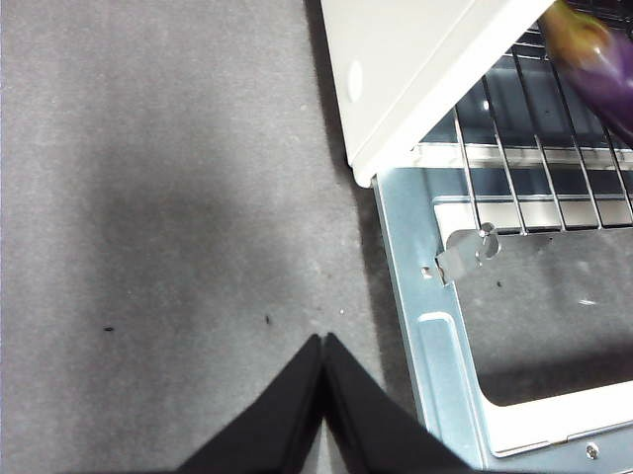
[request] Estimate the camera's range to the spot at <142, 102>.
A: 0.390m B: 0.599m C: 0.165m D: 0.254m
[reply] D
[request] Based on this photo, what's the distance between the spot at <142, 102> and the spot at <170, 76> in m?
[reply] 0.024m.
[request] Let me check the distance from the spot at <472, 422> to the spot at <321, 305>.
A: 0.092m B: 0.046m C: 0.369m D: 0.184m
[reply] A
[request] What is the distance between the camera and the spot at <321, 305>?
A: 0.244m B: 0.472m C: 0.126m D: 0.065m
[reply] A
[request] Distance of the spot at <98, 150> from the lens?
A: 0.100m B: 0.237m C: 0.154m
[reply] B
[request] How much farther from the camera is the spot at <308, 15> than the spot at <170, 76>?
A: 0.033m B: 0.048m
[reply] B
